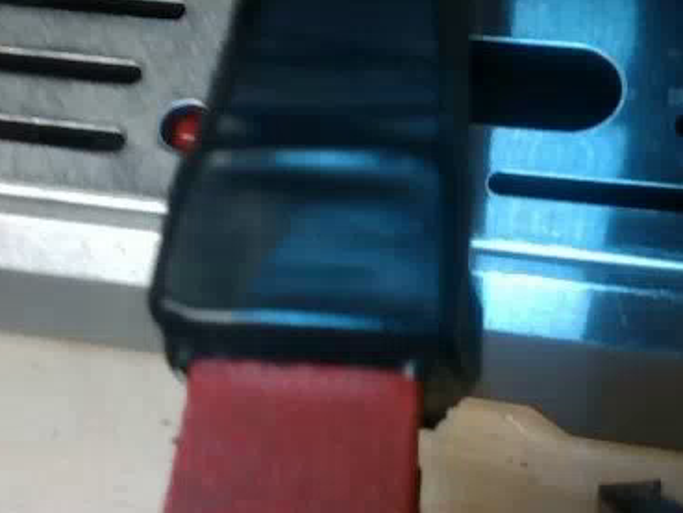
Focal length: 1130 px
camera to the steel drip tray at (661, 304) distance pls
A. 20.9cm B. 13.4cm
A.
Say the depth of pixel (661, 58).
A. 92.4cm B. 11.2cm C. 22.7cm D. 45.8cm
C.
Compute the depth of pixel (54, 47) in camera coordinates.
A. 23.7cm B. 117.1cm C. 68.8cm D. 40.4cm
A.
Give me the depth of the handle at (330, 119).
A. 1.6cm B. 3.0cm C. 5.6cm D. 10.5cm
D.
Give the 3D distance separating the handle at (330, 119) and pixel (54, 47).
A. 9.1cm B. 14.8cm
B.
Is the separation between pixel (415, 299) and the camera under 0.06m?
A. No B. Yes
A.
